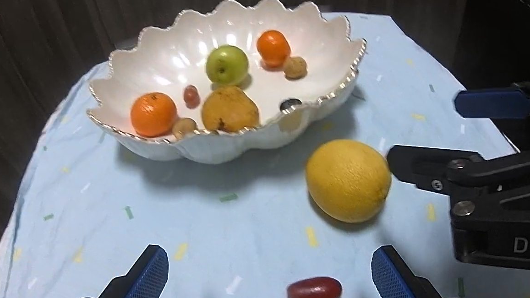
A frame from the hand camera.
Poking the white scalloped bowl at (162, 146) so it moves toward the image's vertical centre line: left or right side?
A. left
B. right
A
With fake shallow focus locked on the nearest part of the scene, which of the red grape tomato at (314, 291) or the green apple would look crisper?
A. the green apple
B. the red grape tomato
B
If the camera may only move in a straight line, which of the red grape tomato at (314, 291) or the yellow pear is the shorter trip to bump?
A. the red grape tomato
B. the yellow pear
A
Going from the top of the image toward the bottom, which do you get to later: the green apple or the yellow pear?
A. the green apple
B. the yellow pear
B
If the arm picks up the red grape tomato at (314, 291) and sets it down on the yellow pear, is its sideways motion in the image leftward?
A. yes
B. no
A
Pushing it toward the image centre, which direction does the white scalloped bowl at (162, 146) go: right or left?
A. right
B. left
A
